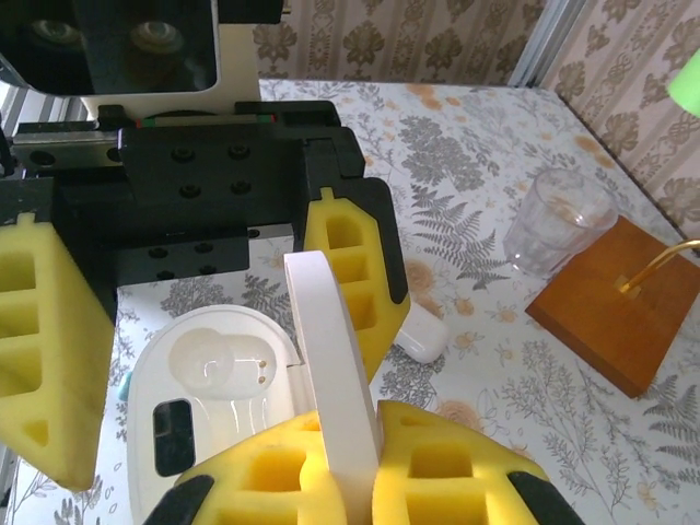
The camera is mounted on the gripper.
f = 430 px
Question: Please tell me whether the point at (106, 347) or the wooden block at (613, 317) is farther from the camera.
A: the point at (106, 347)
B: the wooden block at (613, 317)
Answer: B

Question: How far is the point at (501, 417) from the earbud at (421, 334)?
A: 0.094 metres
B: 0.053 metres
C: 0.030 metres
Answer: A

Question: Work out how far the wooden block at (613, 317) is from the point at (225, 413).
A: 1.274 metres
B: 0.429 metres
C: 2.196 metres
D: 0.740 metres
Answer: B

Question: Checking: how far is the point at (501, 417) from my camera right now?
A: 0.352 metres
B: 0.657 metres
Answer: A

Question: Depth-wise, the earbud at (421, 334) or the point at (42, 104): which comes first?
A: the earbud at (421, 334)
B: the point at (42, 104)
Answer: A

